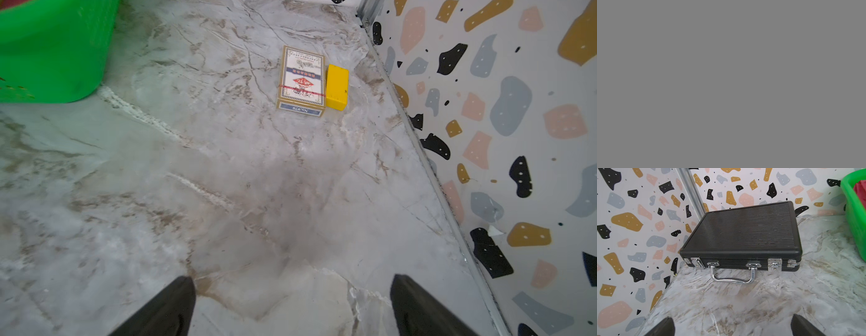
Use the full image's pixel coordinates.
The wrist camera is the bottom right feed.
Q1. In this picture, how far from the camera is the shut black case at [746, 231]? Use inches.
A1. 12.3

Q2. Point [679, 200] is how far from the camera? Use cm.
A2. 43.8

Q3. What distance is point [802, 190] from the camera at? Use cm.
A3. 37.2

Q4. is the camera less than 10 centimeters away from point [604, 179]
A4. No

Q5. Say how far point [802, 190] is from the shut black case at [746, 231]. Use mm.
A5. 229

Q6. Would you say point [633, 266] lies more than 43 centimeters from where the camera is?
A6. No

